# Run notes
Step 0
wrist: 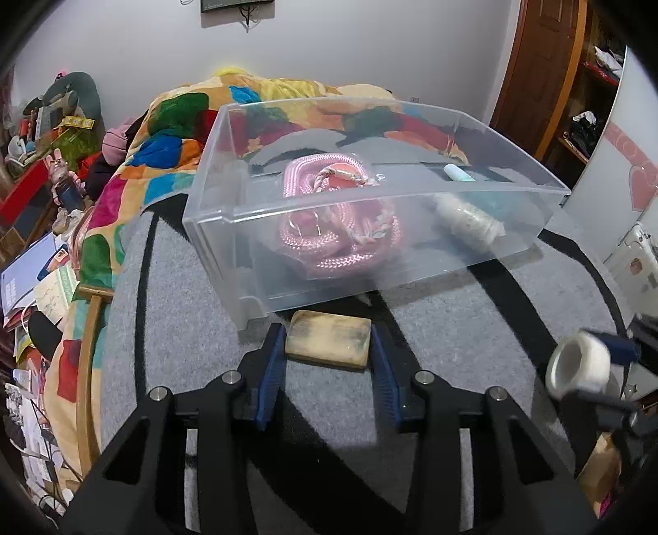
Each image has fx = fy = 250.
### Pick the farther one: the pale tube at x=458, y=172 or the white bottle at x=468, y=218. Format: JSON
{"value": "pale tube"}

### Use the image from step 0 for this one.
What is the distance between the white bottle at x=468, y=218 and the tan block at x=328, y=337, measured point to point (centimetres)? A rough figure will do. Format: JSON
{"value_cm": 9}

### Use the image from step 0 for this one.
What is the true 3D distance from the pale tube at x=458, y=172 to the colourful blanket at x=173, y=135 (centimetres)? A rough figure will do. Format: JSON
{"value_cm": 57}

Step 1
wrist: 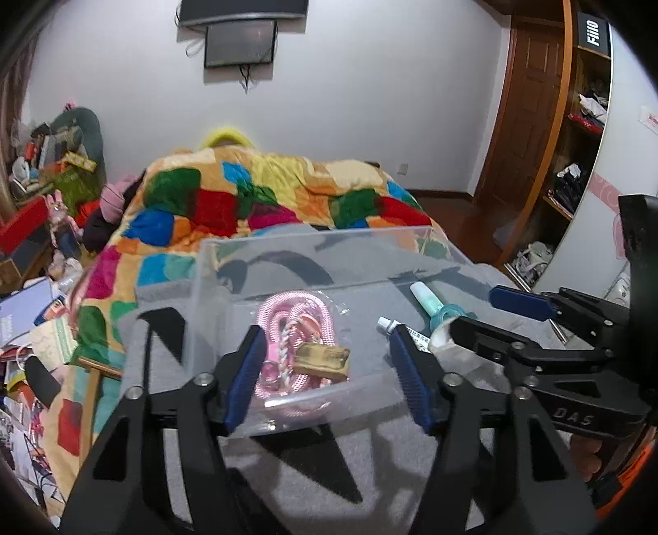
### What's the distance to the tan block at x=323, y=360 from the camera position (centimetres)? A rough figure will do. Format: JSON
{"value_cm": 17}

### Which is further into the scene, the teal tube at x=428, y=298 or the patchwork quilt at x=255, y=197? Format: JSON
{"value": "patchwork quilt"}

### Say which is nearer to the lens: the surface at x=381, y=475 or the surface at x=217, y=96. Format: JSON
{"value": "surface at x=381, y=475"}

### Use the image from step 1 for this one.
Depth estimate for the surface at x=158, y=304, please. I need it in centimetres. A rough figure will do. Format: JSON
{"value_cm": 24}

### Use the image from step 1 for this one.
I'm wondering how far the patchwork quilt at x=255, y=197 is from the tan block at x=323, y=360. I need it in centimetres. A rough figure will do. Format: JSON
{"value_cm": 60}

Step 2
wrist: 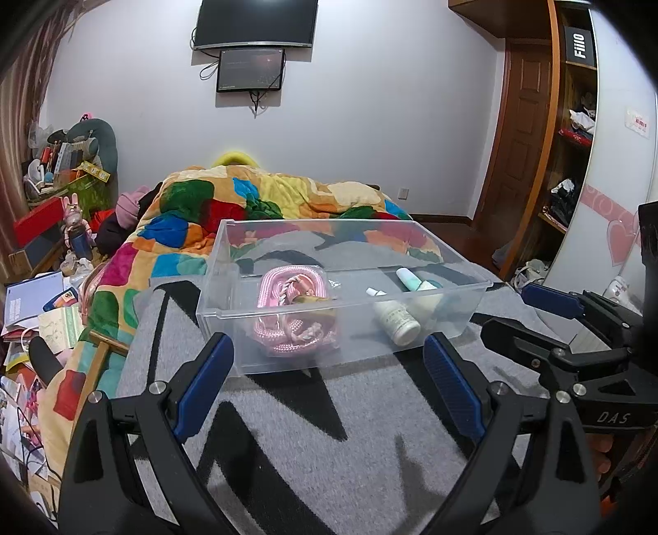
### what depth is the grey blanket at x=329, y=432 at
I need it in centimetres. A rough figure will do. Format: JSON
{"value_cm": 15}

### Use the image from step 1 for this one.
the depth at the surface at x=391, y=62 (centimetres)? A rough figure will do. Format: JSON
{"value_cm": 125}

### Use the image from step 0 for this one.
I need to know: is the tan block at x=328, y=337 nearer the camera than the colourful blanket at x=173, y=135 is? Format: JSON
{"value": true}

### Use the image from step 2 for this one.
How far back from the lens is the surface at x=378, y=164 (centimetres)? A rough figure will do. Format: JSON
{"value_cm": 177}

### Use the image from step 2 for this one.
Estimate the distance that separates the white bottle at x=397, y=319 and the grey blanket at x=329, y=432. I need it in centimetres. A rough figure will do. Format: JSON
{"value_cm": 10}

